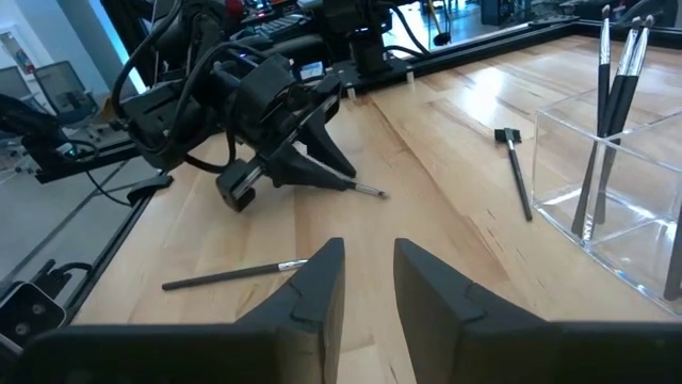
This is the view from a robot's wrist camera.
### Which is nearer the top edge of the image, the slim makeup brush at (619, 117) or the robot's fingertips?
the slim makeup brush at (619, 117)

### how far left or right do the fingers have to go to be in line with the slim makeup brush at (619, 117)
16.8 cm to the right

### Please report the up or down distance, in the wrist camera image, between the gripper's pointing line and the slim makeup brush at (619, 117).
2.5 cm up

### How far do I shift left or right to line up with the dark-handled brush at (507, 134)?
16.6 cm to the right

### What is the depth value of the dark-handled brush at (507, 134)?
35.9 cm

